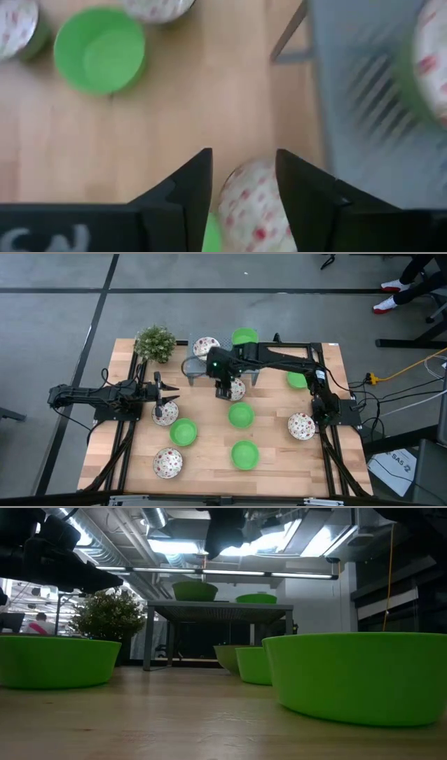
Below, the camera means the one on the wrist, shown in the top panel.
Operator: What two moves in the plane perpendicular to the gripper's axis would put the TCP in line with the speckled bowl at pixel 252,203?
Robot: Right 3.1 cm, then down 16.0 cm.
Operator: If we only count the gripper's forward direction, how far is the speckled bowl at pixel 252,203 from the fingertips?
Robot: Around 16.7 cm.
